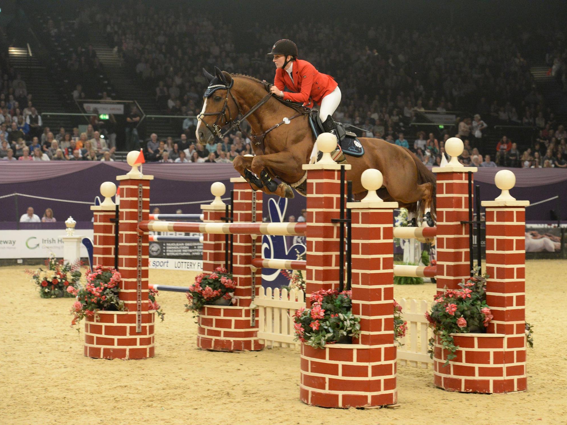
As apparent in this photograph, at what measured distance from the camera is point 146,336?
437 inches

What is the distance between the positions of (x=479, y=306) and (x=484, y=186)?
24.4 m

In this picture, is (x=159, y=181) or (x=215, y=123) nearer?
(x=215, y=123)

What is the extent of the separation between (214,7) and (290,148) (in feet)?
126

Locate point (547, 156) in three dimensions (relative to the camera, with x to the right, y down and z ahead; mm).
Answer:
(7681, -1628, 38161)

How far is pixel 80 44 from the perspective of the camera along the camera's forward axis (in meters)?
42.0

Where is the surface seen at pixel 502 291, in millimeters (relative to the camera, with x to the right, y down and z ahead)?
(1434, 518, 8595)

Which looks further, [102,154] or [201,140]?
[102,154]

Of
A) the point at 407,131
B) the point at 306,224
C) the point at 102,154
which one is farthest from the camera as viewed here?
the point at 407,131

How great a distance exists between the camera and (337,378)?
7840 mm

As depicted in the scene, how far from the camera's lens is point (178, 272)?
26.7m

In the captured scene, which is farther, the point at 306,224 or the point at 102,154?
the point at 102,154

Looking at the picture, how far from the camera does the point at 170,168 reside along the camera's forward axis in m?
29.1

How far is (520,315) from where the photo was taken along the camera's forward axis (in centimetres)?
866

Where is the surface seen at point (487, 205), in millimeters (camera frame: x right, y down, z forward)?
(1343, -47, 8665)

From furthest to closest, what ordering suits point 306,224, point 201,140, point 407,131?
1. point 407,131
2. point 201,140
3. point 306,224

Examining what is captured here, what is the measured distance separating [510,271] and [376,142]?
10.7 feet

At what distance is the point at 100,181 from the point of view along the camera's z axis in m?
27.9

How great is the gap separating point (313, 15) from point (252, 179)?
41.0 metres

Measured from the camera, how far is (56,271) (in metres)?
19.7

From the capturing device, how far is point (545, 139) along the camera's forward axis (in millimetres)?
40380

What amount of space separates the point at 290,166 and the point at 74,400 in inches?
115

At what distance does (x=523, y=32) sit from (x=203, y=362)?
132ft
